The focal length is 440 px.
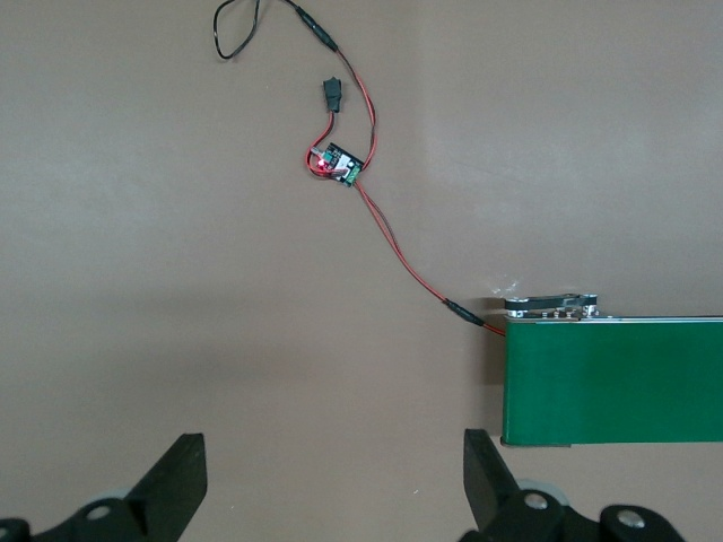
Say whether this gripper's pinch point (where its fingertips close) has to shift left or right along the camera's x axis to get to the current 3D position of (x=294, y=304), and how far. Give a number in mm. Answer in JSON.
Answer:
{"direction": "left", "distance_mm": 81}

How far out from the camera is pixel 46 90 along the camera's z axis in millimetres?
532

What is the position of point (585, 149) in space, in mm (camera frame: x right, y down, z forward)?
(279, -160, 550)

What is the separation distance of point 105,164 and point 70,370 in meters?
0.274

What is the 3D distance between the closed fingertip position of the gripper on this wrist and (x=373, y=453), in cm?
46.4

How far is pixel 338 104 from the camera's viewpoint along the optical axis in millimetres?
532

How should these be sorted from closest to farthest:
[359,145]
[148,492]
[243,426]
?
[148,492] → [359,145] → [243,426]

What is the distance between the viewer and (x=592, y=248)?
565 millimetres

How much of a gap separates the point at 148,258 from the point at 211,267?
0.082 metres

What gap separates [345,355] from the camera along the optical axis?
1.890 ft

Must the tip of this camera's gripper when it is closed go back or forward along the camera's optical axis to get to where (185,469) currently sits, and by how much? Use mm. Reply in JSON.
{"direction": "back", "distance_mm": 31}

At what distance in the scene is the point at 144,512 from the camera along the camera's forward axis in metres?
0.112

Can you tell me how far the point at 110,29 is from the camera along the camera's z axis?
0.526 m

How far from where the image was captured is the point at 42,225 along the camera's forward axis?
21.65 inches

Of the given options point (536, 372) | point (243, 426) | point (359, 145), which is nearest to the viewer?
point (536, 372)

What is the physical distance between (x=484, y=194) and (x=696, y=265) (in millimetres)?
298

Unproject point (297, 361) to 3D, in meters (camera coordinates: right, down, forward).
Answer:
(-0.089, 0.113, 0.576)

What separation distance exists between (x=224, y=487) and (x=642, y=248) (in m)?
0.642

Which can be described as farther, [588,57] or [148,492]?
[588,57]

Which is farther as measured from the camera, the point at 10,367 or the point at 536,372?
the point at 10,367

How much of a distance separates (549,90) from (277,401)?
529 mm

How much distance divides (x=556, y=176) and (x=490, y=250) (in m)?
0.124

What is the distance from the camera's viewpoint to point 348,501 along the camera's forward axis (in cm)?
59.9

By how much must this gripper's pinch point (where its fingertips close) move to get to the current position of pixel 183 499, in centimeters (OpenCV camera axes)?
(-4.5, 0.6, -3.3)

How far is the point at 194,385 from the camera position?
1.893ft

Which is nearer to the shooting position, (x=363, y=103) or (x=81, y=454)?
(x=363, y=103)

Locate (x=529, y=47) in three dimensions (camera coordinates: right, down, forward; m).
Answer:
(0.202, -0.281, 0.535)
